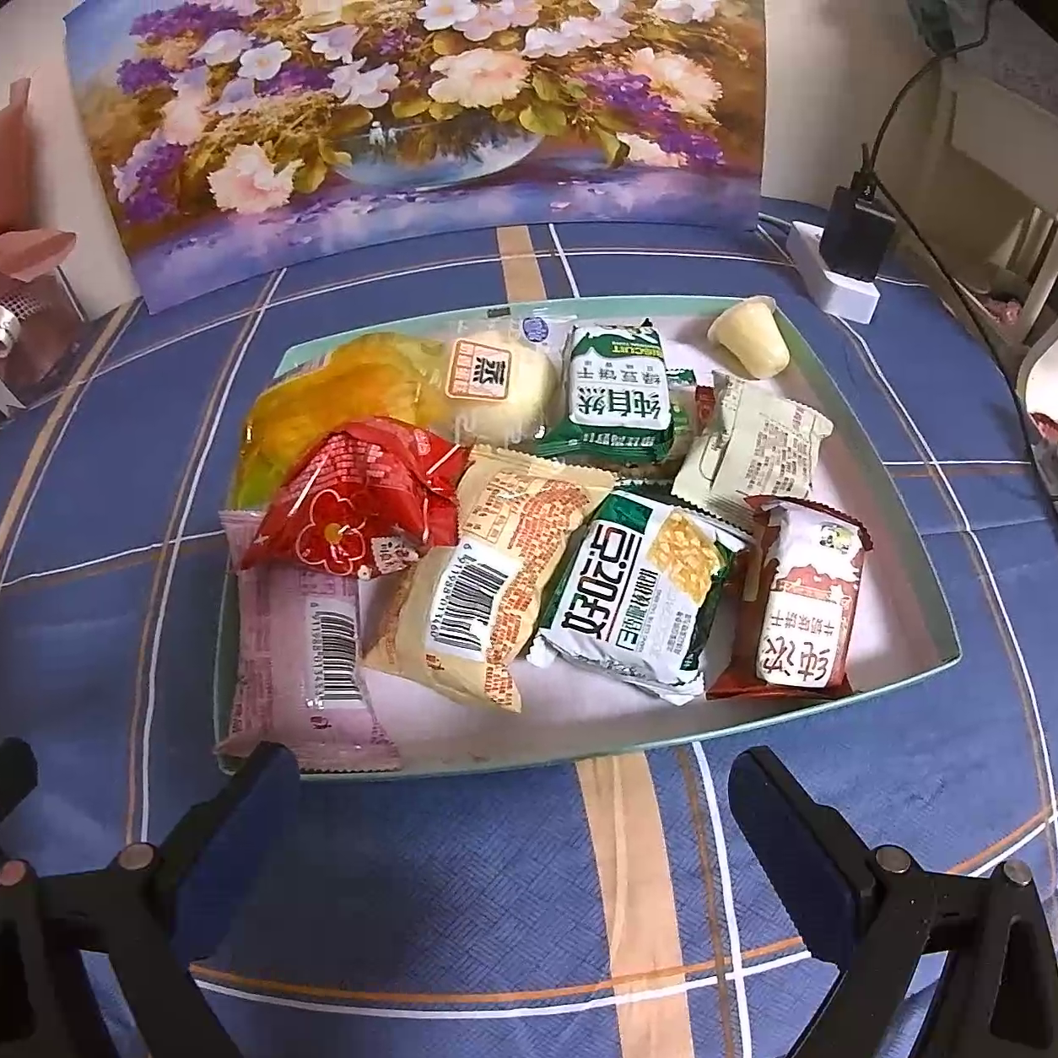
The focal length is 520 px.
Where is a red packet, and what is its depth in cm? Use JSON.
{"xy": [358, 499], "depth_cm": 16.4}
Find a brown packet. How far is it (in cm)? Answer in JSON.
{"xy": [809, 608], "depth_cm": 16.1}
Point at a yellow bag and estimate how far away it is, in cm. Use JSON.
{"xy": [324, 397], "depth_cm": 19.1}
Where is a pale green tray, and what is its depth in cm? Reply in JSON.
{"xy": [914, 541], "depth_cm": 17.6}
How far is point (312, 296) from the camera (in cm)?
33.3
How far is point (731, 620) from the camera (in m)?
0.188
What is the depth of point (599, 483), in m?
0.185
